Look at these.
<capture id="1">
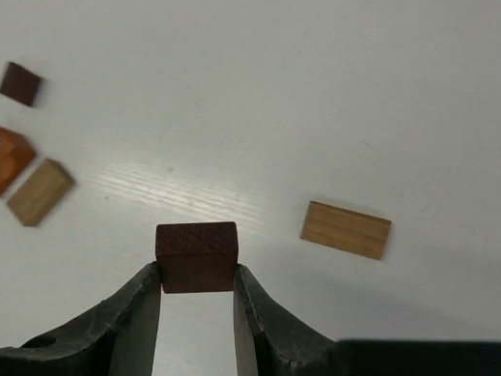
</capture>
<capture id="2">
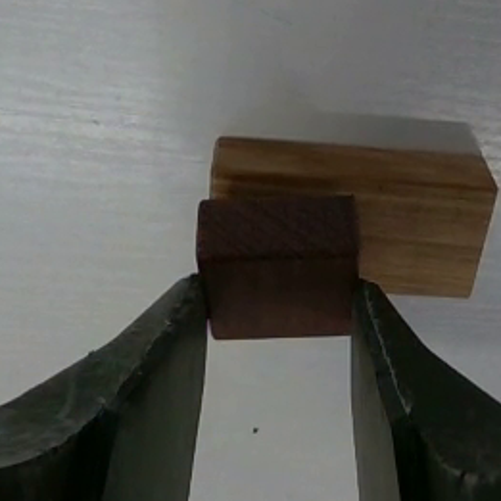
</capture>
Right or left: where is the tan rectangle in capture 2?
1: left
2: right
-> 2
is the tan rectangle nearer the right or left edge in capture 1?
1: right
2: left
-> 1
